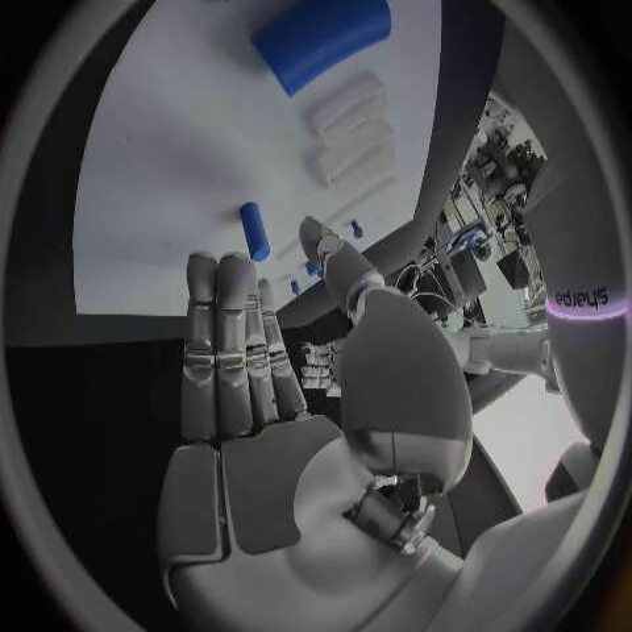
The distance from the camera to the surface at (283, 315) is 495 millimeters.
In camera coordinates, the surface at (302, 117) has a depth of 91 millimeters.
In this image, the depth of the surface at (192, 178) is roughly 88 millimeters.
